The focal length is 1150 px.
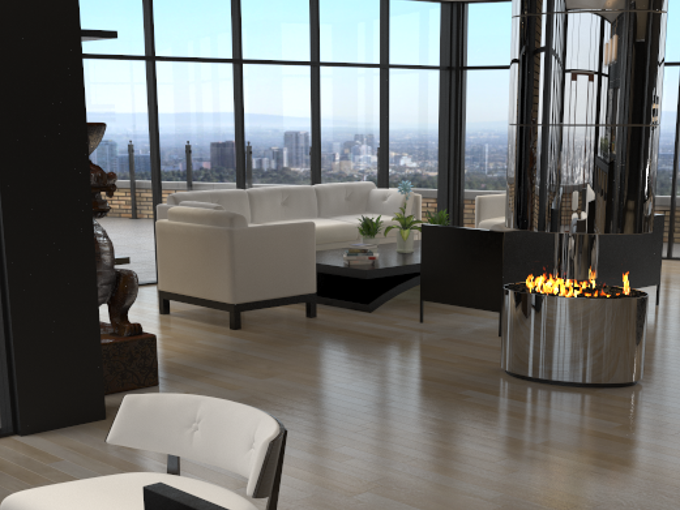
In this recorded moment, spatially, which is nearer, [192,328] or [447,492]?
[447,492]

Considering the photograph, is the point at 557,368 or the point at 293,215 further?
the point at 293,215

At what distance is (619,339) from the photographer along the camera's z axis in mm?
6622

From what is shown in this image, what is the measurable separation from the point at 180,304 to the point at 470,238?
271 cm

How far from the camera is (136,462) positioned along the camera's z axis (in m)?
5.27

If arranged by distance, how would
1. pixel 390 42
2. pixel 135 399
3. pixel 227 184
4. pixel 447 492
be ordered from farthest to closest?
pixel 390 42, pixel 227 184, pixel 447 492, pixel 135 399

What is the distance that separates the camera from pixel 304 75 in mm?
12083

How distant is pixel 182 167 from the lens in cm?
1116

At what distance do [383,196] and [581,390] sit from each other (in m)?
5.75

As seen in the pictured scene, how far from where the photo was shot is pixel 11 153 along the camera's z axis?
18.4ft

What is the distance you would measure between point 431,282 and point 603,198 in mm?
2398

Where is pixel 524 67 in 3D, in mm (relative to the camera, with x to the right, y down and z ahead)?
(1041, -1043, 6736)

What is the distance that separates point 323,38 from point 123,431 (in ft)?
29.3

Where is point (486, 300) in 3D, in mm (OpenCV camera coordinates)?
(1054, 331, 8341)

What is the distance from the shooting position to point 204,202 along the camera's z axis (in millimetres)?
10453

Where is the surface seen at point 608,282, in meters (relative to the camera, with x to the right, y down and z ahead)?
(1.57, 0.16, 6.76)

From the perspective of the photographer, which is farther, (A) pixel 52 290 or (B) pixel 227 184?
(B) pixel 227 184

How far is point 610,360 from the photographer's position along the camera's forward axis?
6631 millimetres

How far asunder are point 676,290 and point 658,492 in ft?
19.5

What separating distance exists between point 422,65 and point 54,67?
783cm

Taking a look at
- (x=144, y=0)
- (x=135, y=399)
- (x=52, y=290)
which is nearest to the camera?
(x=135, y=399)

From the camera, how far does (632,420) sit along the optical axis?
595 centimetres

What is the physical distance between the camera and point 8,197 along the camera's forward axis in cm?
561
